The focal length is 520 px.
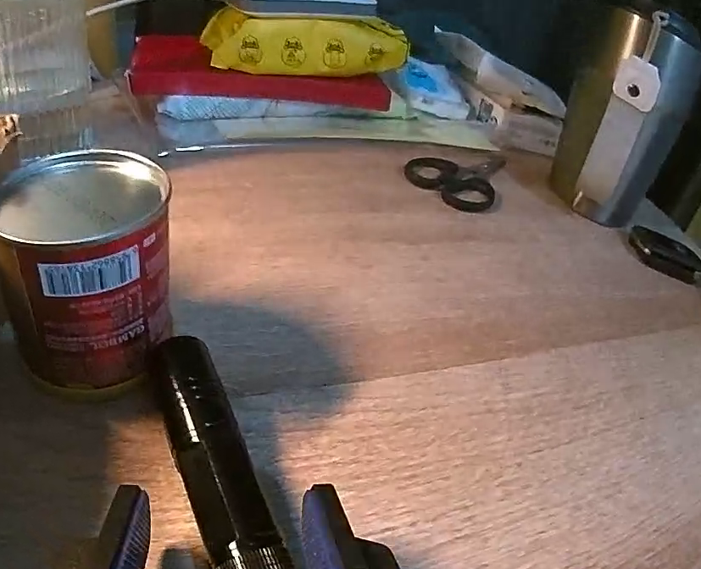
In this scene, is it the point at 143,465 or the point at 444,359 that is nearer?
the point at 143,465

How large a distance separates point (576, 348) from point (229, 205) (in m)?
0.182

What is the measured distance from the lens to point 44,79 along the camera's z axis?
0.202 meters

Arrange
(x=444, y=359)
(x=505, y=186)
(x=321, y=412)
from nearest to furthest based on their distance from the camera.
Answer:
(x=321, y=412) → (x=444, y=359) → (x=505, y=186)

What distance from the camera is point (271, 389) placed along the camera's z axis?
0.170 m

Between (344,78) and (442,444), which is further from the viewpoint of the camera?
(344,78)

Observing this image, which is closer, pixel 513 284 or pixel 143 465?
pixel 143 465

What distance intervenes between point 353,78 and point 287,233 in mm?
172

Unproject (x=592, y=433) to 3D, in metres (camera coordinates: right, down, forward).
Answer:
(0.101, 0.054, 0.190)

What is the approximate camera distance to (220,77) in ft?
1.046

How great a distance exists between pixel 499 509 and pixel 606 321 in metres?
0.144

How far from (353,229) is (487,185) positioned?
123 mm

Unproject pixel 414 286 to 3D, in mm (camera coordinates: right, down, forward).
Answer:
(29, 1, 234)

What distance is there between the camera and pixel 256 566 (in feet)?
0.343

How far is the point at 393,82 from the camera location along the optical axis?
385mm

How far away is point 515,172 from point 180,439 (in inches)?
13.01

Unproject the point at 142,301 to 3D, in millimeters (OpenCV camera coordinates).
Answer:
(-58, 4, 139)

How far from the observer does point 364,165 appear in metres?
0.324

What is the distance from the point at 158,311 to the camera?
0.149 metres

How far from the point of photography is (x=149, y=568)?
112mm

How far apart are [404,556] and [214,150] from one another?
251 mm

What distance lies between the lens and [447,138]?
14.96 inches

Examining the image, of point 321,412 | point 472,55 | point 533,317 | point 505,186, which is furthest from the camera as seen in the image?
point 472,55
